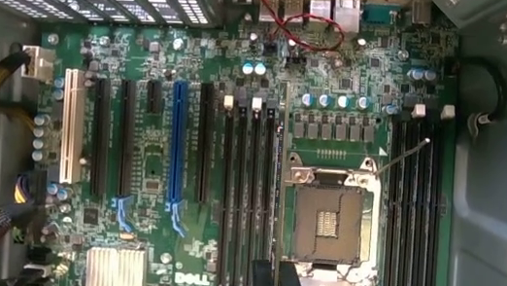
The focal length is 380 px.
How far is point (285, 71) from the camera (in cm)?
29.3
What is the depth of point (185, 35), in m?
0.297
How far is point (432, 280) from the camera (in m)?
0.281
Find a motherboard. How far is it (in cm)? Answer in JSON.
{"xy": [148, 183], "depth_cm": 29.7}
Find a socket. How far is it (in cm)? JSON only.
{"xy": [331, 216], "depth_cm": 28.8}
